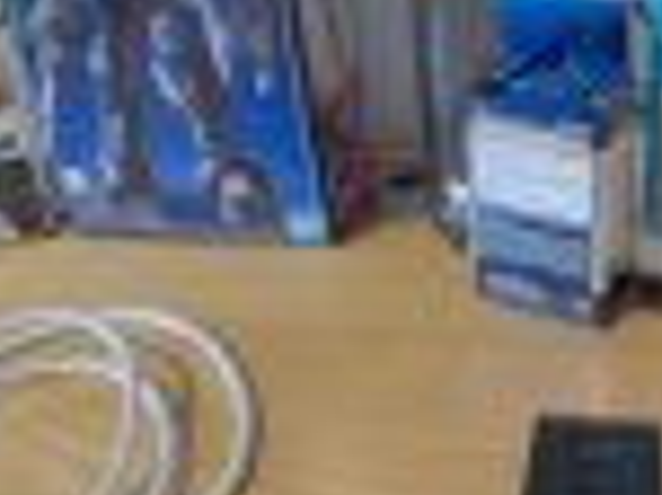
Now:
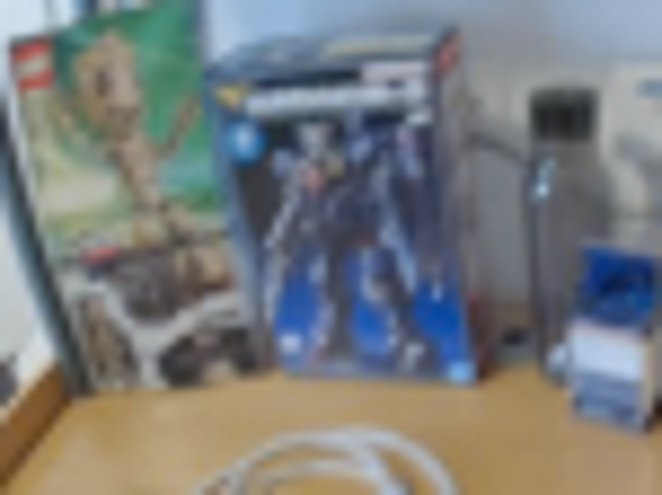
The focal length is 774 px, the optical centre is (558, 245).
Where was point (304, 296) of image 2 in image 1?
[85, 101]
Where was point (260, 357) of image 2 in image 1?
[45, 207]
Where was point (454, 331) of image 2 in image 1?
[292, 151]
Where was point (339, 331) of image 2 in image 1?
[133, 156]
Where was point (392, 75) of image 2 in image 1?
out of view
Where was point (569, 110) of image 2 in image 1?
out of view
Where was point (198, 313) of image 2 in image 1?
out of view
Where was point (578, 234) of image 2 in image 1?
out of view
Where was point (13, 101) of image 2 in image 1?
out of view
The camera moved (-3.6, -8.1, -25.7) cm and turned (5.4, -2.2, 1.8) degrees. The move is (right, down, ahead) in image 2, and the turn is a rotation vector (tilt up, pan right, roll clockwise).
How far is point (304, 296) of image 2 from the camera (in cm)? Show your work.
Same point in image 1: (85, 101)
Lens distortion: too large to triangulate
Depth ≈ 64.8 cm
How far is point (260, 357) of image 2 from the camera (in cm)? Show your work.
Same point in image 1: (45, 207)
Lens distortion: too large to triangulate
Depth ≈ 69.5 cm
